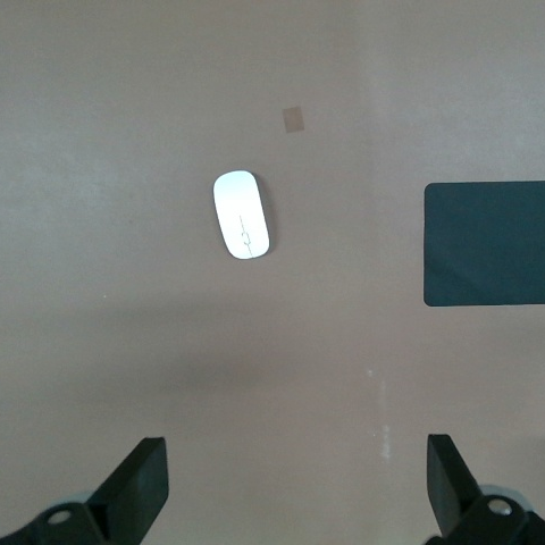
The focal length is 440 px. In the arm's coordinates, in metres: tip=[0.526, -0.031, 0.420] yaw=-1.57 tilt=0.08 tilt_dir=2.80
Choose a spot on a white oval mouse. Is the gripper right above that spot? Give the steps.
White oval mouse: at (236, 193)
Going straight down, the gripper lands at: (328, 271)
Gap right in the picture ≈ -0.114 m
Gap up in the picture ≈ 0.104 m
Picture right, in the arm's axes = (cos(yaw), sin(yaw)) = (cos(-1.57), sin(-1.57)) = (0.001, -1.000)
Picture up, in the arm's axes = (-sin(yaw), cos(yaw)) = (1.000, 0.001)
Move = gap right × picture right + gap up × picture up = -0.114 × (0.001, -1.000) + 0.104 × (1.000, 0.001) = (0.104, 0.114) m
New position = tip + move = (0.526, -0.031) + (0.104, 0.114) = (0.630, 0.083) m
Distance to move = √(0.104² + 0.114²) = 0.154 m
Lined up (within 0.02 m)? 0.154 ≥ 0.02, so no
